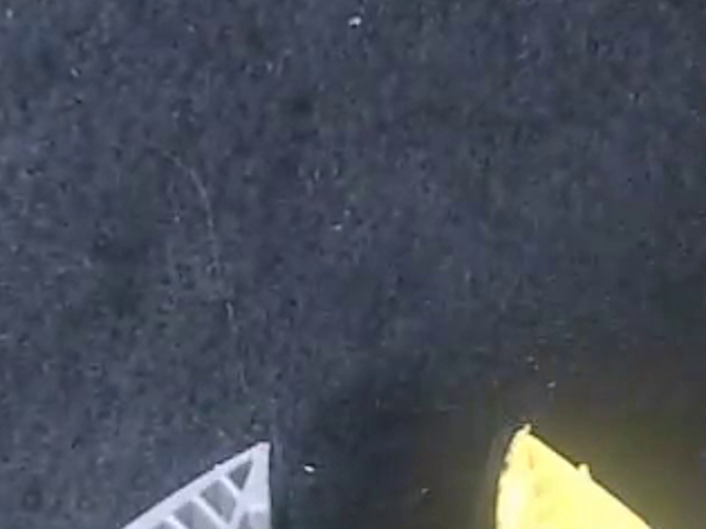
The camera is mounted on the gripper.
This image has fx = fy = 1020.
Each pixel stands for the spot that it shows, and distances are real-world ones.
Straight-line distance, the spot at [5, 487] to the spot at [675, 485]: 4 inches.
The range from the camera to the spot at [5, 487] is 5 inches.
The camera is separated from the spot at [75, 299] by 6 inches.
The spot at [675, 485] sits 6 inches from the camera.
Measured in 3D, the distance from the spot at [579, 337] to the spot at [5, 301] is 3 inches.
